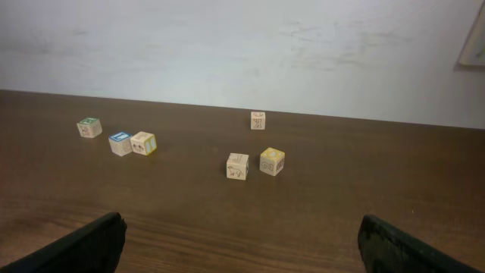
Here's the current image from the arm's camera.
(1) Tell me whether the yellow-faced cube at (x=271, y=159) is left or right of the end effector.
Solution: right
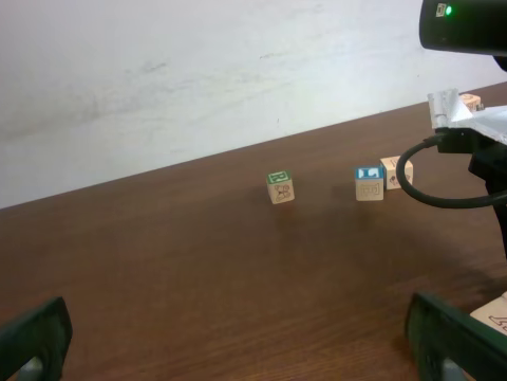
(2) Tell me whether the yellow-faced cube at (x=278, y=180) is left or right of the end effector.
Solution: right
